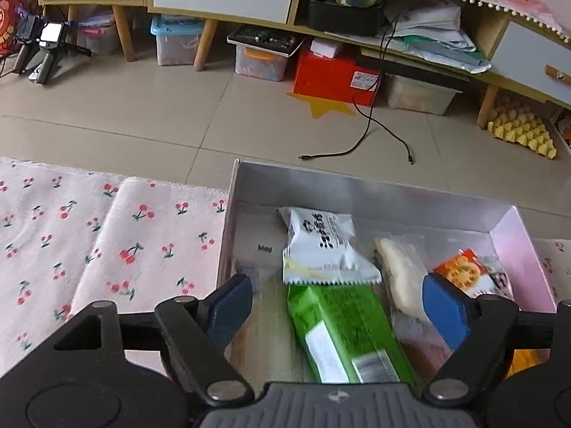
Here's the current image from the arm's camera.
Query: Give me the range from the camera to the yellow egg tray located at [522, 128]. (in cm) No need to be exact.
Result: Approx. 117 centimeters.
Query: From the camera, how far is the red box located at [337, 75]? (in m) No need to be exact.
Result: Approx. 0.97 meters.
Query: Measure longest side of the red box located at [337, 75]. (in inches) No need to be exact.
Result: Approx. 9 inches.
